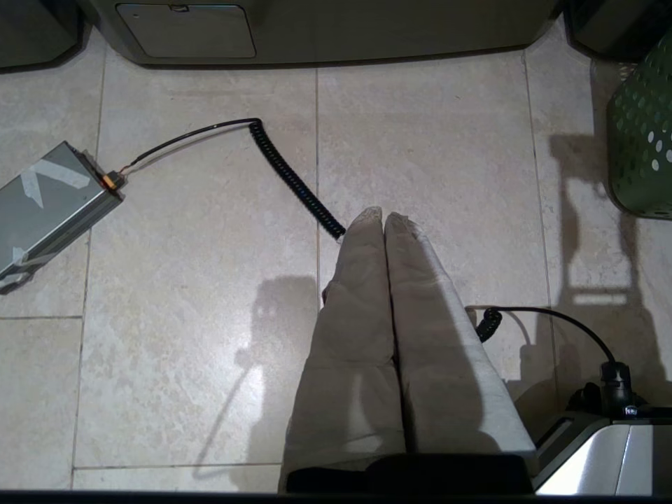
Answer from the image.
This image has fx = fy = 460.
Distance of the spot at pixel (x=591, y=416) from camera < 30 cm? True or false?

false

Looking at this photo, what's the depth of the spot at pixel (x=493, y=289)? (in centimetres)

65.6 cm.

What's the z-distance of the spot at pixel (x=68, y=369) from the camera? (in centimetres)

Depth: 64.2 cm.

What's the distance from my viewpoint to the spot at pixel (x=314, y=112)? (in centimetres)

Close to 70.5 cm.

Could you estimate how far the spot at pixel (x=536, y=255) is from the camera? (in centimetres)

Roughly 66.5 cm.

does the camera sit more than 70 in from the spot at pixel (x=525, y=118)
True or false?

false

